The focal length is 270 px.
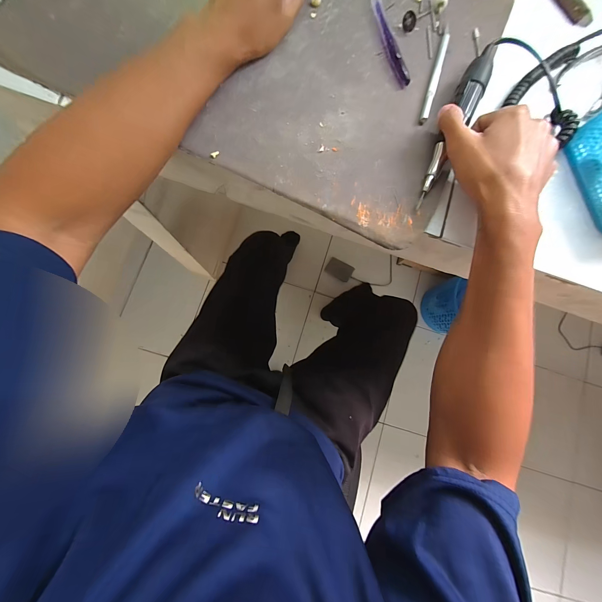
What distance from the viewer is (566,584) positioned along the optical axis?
1021 mm

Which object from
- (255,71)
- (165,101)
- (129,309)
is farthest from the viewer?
(129,309)

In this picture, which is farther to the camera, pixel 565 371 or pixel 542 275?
pixel 565 371

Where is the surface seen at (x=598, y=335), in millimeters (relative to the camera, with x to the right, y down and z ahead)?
(1256, 147, 1128)

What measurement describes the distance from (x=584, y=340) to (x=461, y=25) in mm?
1385

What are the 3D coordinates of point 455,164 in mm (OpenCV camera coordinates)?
(148, -130, 255)

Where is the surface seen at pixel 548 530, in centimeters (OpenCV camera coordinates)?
(102.6, 95.2, 110.7)

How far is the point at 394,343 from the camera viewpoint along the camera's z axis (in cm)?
57.4

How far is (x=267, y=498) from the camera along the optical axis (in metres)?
0.27

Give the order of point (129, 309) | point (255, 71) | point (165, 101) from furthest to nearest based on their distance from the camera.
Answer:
point (129, 309), point (255, 71), point (165, 101)

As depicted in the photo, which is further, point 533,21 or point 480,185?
point 533,21

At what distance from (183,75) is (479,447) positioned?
1.366 feet

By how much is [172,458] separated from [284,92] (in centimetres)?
38.9

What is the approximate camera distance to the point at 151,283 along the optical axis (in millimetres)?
1031

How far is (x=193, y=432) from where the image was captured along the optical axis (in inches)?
11.99

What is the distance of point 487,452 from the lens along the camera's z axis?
23.3 cm

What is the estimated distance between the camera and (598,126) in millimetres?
277

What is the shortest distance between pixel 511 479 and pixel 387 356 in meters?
0.33

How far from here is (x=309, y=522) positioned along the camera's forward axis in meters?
0.25

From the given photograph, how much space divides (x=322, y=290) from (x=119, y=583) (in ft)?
3.07

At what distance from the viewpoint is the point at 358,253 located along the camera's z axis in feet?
3.44

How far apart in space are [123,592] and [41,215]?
0.25m

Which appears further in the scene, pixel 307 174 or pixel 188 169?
pixel 188 169
